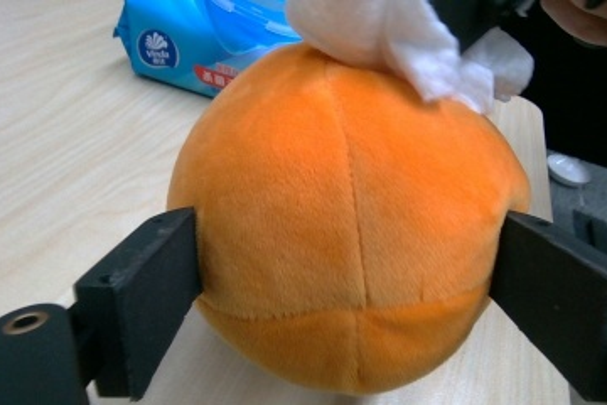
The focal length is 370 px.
Would a 3.8 cm gap between the fingers be too small for the plush ball?

yes

Taking the white wipe as the starting point, is the plush ball up or down in the frame?

down

